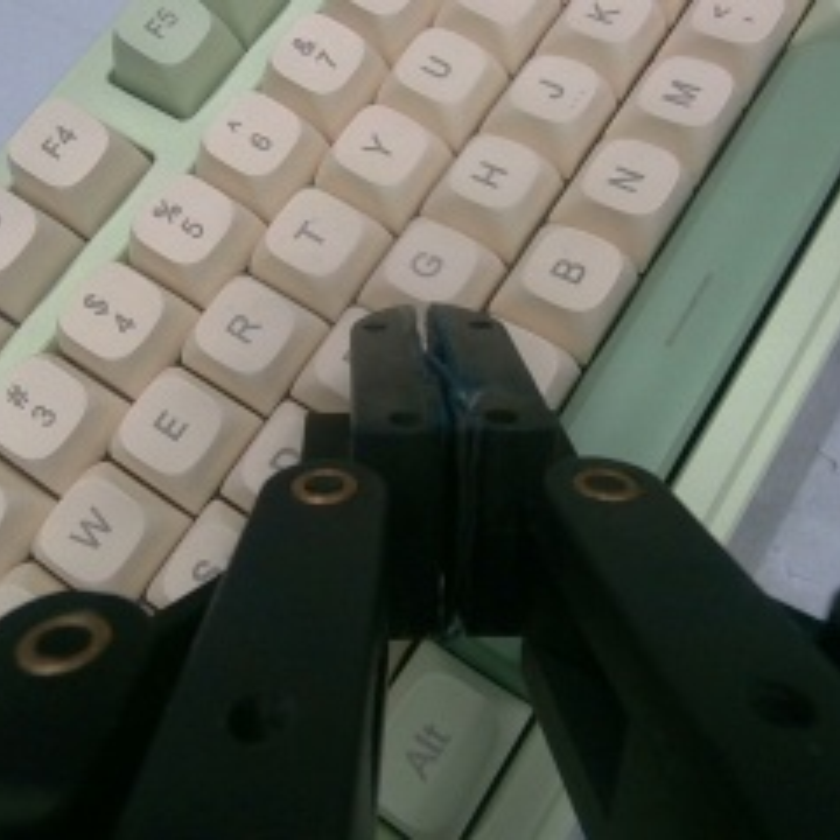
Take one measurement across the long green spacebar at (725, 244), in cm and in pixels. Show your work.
Real size ≈ 1.7 cm
Edges: (684, 220), (783, 279)
Size in pixels = sqrt((783 - 684)^2 + (279 - 220)^2) = 115 px
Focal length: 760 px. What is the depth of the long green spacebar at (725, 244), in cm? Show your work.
Depth = focal length * real size / size in pixels = 760 * 1.7 / 115 = 11.2 cm
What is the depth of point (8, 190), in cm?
12.9
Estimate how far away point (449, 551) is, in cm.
8.7
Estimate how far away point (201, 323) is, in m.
0.118
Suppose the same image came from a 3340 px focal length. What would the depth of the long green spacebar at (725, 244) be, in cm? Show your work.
Depth = focal length * real size / size in pixels = 3340 * 1.7 / 115 = 49.4 cm
